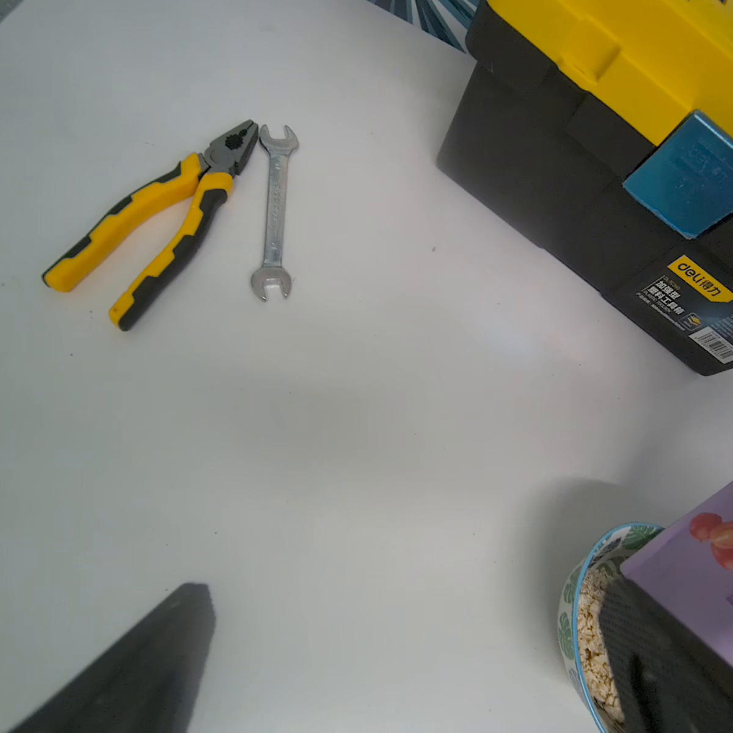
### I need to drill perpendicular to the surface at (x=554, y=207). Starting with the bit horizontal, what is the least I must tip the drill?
6 deg

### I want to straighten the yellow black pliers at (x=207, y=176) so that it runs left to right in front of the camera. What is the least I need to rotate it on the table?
61 deg

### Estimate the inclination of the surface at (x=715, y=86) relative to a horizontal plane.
76 deg

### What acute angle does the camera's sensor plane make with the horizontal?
25 deg

